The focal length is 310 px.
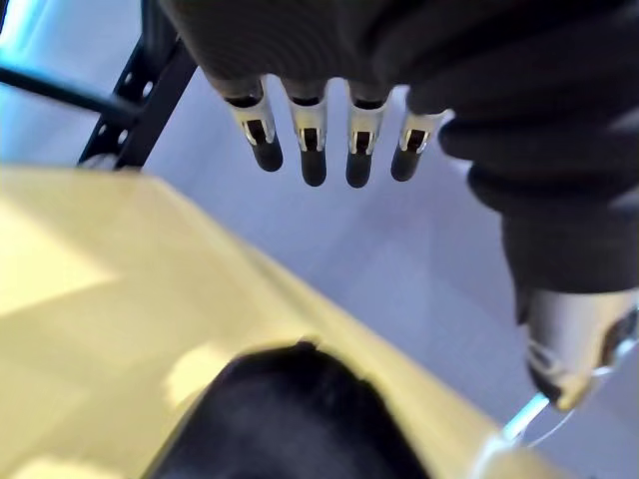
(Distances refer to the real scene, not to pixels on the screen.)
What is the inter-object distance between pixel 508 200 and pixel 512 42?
0.127ft

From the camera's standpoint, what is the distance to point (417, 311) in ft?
2.216

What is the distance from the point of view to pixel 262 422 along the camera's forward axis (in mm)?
140

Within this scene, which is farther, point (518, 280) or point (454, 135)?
point (518, 280)

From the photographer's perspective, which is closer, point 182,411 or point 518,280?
point 518,280

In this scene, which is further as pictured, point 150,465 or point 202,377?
point 202,377

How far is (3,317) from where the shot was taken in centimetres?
15.8

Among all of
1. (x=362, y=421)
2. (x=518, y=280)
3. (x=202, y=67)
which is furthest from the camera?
(x=362, y=421)

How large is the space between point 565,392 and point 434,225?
53.9 cm

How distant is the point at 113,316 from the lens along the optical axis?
18.6 centimetres

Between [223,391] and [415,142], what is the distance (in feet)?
0.507

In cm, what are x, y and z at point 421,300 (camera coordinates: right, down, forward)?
(20.4, 9.4, 66.9)

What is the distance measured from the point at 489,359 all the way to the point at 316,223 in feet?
1.592

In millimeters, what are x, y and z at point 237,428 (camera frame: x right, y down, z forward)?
(-39, 75, 137)

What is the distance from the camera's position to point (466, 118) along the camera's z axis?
69mm

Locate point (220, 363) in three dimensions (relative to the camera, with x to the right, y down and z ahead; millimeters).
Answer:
(-66, 66, 194)

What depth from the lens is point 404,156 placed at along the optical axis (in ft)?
0.557

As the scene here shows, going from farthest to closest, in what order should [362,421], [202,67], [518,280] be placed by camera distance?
1. [362,421]
2. [518,280]
3. [202,67]

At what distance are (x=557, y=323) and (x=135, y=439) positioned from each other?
0.596 ft

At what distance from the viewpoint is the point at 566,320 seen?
10.2 centimetres

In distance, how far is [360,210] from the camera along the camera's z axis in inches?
25.00

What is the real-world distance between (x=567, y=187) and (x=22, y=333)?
23.1cm

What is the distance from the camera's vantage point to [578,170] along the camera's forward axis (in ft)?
0.209
